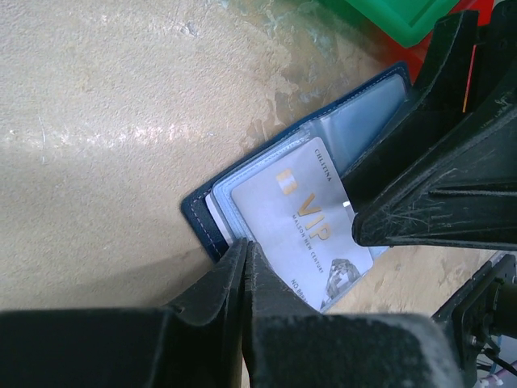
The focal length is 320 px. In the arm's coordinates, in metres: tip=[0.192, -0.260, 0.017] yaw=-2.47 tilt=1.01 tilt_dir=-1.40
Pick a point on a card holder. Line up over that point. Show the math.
Card holder: at (202, 224)
Spot straight below the gripper: (236, 246)
Error right in the image ≈ -0.020 m
Error up in the image ≈ 0.012 m
Image right, in the arm's axes = (cos(yaw), sin(yaw)) = (cos(-2.47), sin(-2.47)) = (-0.783, -0.622)
Image up, in the arm's axes = (-sin(yaw), cos(yaw)) = (0.622, -0.783)
Move = error right × image right + error up × image up = -0.020 × (-0.783, -0.622) + 0.012 × (0.622, -0.783) = (0.023, 0.003) m
New position = tip + move = (0.192, -0.260) + (0.023, 0.003) = (0.215, -0.257) m
Distance to move = √(0.023² + 0.003²) = 0.023 m
Lined up already (within 0.02 m)? 0.023 ≥ 0.02, so no
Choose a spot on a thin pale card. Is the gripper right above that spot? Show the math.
Thin pale card: at (303, 222)
Spot straight below the gripper: (236, 246)
Error right in the image ≈ 0.029 m
Error up in the image ≈ 0.011 m
Image right, in the arm's axes = (cos(yaw), sin(yaw)) = (cos(-2.47), sin(-2.47)) = (-0.783, -0.622)
Image up, in the arm's axes = (-sin(yaw), cos(yaw)) = (0.622, -0.783)
Move = error right × image right + error up × image up = 0.029 × (-0.783, -0.622) + 0.011 × (0.622, -0.783) = (-0.016, -0.027) m
New position = tip + move = (0.192, -0.260) + (-0.016, -0.027) = (0.176, -0.287) m
Distance to move = √((-0.016)² + (-0.027)²) = 0.031 m
Lined up (within 0.02 m)? 0.031 ≥ 0.02, so no
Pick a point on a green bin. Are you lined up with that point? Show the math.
Green bin: at (396, 16)
Spot straight below the gripper: (236, 246)
Error right in the image ≈ 0.080 m
Error up in the image ≈ 0.124 m
Image right, in the arm's axes = (cos(yaw), sin(yaw)) = (cos(-2.47), sin(-2.47)) = (-0.783, -0.622)
Image up, in the arm's axes = (-sin(yaw), cos(yaw)) = (0.622, -0.783)
Move = error right × image right + error up × image up = 0.080 × (-0.783, -0.622) + 0.124 × (0.622, -0.783) = (0.014, -0.147) m
New position = tip + move = (0.192, -0.260) + (0.014, -0.147) = (0.206, -0.407) m
Distance to move = √(0.014² + (-0.147)²) = 0.148 m
Lined up (within 0.02 m)? 0.148 ≥ 0.02, so no
